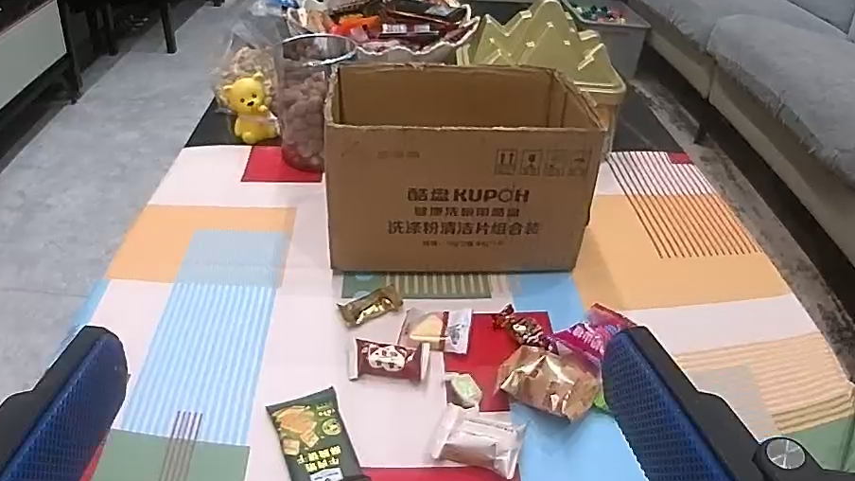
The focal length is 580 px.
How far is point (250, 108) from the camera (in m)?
0.732
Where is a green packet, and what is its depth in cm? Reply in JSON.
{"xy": [320, 446], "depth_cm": 36.6}
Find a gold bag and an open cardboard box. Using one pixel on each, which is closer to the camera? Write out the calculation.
Gold bag: pixel (545, 380), depth ≈ 38.1 cm
Open cardboard box: pixel (460, 176), depth ≈ 47.2 cm
Comparison: 38.1 < 47.2
Closer to the camera: gold bag
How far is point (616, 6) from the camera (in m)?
2.027
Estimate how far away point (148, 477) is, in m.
0.347
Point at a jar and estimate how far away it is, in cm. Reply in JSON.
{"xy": [305, 105], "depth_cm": 65.1}
